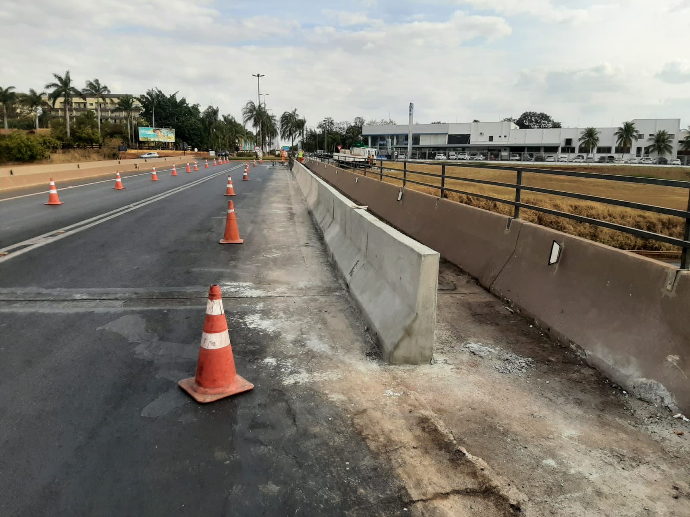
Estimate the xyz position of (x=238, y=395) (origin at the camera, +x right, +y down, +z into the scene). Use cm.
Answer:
(-83, 107, 386)

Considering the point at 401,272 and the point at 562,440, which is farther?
the point at 401,272

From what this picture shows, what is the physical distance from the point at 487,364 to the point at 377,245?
1.82 meters

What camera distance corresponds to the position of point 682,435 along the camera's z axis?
327 cm

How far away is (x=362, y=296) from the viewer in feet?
18.7

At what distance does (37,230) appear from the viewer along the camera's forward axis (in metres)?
10.3

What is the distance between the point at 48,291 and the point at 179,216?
709cm

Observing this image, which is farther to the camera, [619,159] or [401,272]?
[619,159]

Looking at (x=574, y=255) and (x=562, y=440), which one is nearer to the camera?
(x=562, y=440)

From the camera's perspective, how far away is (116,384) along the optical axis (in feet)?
13.0

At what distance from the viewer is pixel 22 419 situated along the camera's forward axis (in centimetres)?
340

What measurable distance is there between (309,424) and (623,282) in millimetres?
2849

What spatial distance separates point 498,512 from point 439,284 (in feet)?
14.4

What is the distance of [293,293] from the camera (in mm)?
6609

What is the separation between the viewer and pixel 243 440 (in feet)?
10.6

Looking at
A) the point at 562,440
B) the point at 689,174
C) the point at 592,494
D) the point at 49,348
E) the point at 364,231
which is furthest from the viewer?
the point at 689,174

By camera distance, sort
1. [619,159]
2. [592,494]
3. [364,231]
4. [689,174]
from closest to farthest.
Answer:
1. [592,494]
2. [364,231]
3. [689,174]
4. [619,159]

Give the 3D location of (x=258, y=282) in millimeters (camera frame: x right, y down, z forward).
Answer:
(-1245, 345, 7129)

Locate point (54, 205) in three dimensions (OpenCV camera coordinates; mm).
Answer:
(-8536, -1555, 14578)

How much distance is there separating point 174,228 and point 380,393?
28.7ft

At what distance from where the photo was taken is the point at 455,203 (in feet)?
27.2

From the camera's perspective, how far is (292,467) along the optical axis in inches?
116

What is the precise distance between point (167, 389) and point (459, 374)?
7.87 ft
